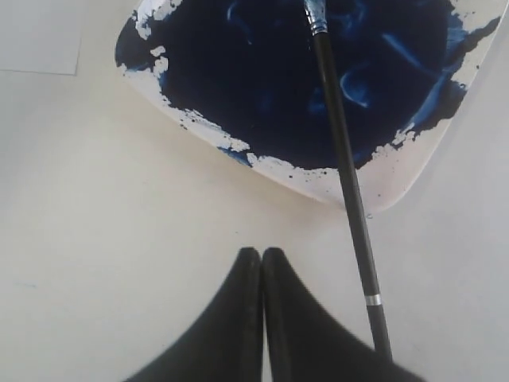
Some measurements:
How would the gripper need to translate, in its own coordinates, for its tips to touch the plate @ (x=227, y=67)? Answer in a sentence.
Travel 20 mm left, 45 mm up and 213 mm forward.
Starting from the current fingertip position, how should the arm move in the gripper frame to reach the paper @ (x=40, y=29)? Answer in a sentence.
You'd move 171 mm left, 71 mm up and 241 mm forward.
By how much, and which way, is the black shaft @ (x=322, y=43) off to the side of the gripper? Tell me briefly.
From here, 54 mm right.
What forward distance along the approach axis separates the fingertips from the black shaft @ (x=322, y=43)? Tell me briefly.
Something like 218 mm.
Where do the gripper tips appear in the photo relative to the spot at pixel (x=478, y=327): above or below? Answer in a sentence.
In the photo, the gripper tips are above the spot at pixel (x=478, y=327).
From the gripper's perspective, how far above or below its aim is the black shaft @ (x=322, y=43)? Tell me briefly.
A correction of 62 mm up.
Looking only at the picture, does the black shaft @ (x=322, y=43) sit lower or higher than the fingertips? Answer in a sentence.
The black shaft @ (x=322, y=43) is higher in the picture.
